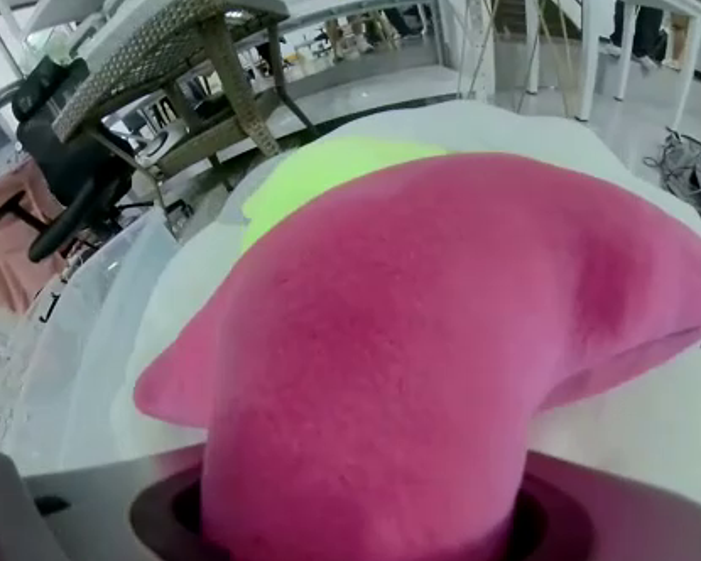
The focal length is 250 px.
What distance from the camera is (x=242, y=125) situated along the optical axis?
622 mm

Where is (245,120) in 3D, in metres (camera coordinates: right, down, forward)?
(-0.275, -0.428, 0.608)

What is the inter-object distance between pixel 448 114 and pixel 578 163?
30.7 centimetres

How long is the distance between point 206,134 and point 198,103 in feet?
3.126

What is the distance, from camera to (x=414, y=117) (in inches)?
21.93

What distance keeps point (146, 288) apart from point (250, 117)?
496 millimetres

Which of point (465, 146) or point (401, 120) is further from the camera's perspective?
point (401, 120)

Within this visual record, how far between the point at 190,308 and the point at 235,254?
0.126m

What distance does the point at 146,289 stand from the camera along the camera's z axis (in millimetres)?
423

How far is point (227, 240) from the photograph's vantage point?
479 millimetres

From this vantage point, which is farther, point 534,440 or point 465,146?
point 465,146

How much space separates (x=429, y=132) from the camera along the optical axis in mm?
502

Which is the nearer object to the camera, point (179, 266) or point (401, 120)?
point (179, 266)

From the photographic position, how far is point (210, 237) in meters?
0.500

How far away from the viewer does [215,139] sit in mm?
659

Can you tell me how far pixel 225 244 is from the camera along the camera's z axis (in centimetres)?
47.4

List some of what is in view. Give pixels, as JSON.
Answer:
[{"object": "pink pillow", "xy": [436, 372]}]

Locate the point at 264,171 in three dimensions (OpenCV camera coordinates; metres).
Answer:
(-0.212, -0.272, 0.602)
